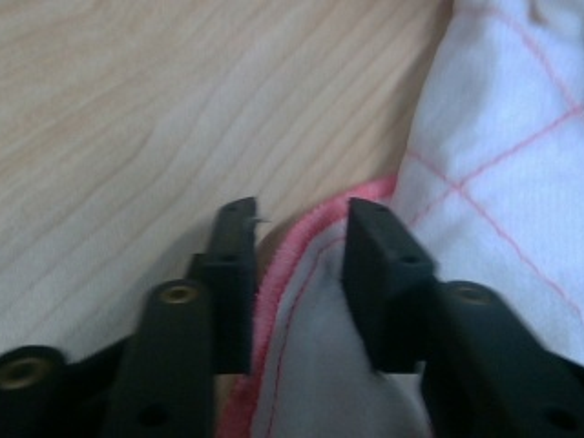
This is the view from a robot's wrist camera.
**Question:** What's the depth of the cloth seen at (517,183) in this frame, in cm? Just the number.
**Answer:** 12

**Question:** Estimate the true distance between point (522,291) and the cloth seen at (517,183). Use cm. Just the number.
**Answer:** 3

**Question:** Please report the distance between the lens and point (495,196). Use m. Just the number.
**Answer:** 0.12

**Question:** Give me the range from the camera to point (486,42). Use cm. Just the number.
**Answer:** 13

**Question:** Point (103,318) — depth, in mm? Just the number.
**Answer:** 101

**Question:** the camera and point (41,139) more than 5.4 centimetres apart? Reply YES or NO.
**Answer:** YES.

